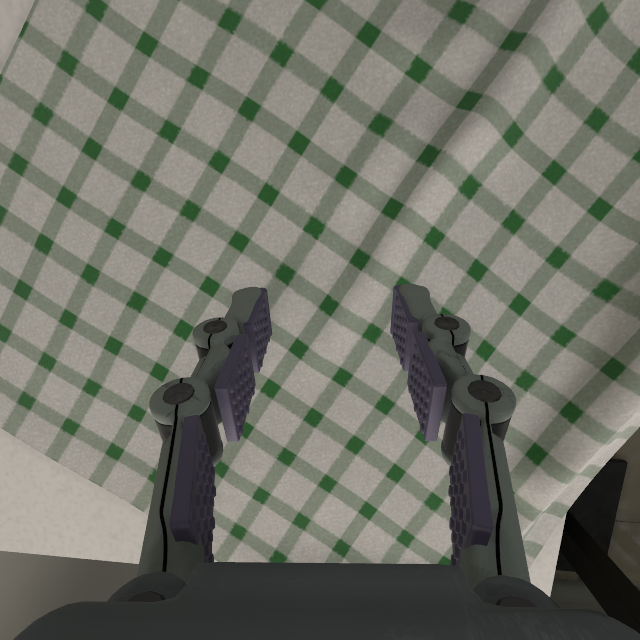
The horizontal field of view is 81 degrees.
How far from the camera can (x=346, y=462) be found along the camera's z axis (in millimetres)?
247

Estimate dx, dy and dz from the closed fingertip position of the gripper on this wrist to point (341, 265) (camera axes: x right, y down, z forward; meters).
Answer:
(0.009, -0.037, 0.083)

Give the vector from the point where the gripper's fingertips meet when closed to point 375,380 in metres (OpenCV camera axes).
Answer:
(0.031, 0.034, 0.096)

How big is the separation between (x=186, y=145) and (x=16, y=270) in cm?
13.6

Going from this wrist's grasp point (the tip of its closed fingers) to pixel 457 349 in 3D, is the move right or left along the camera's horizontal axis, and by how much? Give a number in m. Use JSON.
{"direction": "right", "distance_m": 0.039}

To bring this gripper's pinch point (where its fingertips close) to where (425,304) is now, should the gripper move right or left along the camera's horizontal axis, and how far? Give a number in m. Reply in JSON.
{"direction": "right", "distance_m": 0.034}

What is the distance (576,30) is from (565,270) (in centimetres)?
12.4

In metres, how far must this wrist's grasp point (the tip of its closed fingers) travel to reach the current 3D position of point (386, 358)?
0.103

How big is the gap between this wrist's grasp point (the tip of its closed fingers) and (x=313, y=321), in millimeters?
90

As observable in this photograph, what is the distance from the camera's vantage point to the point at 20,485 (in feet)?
0.870

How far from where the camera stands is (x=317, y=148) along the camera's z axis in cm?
21.4

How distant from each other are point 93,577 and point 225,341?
93.2 cm

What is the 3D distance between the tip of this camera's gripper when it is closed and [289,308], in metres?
0.092

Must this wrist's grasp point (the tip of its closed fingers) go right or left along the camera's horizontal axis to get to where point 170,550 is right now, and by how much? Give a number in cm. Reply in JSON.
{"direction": "left", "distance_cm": 3.2}

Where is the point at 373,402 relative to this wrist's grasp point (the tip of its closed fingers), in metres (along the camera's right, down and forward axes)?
(0.030, 0.048, 0.099)

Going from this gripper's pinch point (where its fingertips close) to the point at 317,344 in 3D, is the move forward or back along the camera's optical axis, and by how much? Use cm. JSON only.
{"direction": "forward", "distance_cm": 9.0}

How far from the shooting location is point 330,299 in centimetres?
22.6

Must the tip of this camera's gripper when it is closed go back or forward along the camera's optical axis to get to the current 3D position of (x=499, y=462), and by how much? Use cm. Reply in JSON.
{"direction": "back", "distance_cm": 5.8}

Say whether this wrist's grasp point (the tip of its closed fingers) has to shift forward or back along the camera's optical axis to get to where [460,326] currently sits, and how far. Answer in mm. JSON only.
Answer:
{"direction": "back", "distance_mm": 22}

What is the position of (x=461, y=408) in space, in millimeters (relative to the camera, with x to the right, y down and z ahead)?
(34, 22, 91)
